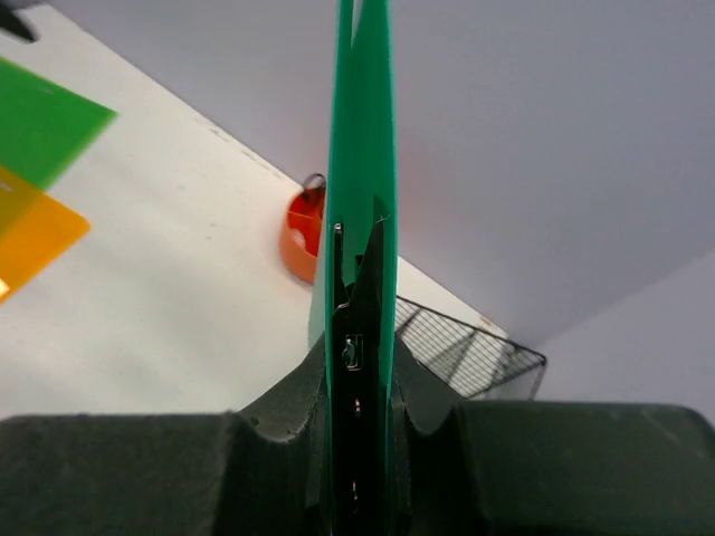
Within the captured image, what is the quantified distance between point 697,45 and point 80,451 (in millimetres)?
593

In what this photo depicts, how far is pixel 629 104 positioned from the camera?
1.633 ft

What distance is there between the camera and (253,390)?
2.049 feet

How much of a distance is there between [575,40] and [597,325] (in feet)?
1.380

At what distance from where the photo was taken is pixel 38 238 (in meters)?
0.621

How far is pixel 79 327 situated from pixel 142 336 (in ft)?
0.259

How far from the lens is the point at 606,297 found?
67.9cm

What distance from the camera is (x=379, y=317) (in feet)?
0.331

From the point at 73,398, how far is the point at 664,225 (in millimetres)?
785

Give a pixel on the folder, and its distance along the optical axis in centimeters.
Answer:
[360,168], 10.4 centimeters

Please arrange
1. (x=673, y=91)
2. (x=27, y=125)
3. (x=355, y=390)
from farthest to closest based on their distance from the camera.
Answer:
(x=27, y=125) → (x=673, y=91) → (x=355, y=390)

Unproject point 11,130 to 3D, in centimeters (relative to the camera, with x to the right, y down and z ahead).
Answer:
(-55.2, -22.2, 68.3)

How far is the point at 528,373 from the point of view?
0.774 metres

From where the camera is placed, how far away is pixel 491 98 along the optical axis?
1.860 feet

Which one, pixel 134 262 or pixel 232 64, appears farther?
pixel 232 64

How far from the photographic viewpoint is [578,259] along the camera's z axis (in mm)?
659

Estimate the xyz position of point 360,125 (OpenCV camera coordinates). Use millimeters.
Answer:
(-1, -34, 104)
